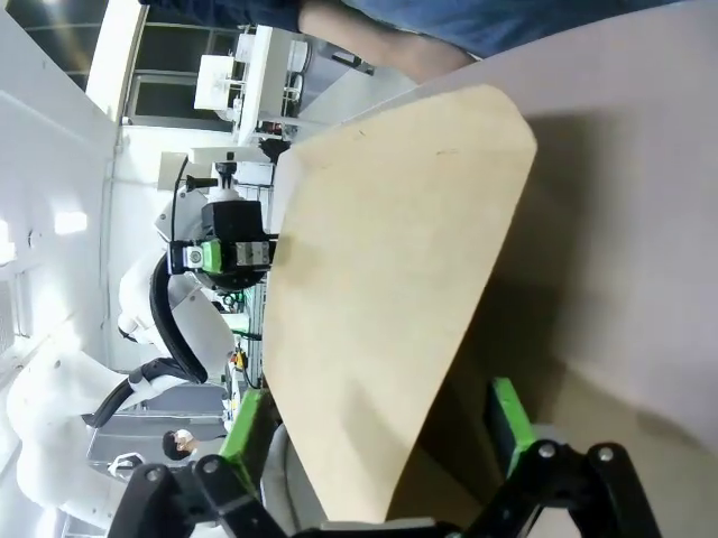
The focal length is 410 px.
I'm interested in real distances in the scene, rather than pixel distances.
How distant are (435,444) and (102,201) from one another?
5.73m

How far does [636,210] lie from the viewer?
0.13 m

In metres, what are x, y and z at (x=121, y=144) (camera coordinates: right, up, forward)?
(-3.446, 1.934, 4.954)

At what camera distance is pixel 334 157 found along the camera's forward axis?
26.3cm

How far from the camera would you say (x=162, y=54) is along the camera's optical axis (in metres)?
4.81

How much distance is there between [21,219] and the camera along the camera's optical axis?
7.967 feet

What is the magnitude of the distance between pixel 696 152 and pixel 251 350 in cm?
214.3

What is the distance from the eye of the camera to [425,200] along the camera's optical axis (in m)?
0.16

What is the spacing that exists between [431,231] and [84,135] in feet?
16.06

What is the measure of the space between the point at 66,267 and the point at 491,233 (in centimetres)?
462.6

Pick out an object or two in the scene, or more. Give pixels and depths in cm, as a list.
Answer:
- desk (640,223): 12.5 cm

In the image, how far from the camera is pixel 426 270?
5.81 inches

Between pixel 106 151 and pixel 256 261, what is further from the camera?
pixel 106 151

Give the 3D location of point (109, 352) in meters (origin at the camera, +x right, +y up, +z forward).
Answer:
(-3.692, -1.107, 5.128)

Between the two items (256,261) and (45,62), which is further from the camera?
(45,62)

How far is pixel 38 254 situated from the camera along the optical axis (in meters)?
2.79

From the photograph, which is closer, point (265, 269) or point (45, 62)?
point (265, 269)

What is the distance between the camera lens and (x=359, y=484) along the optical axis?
150mm
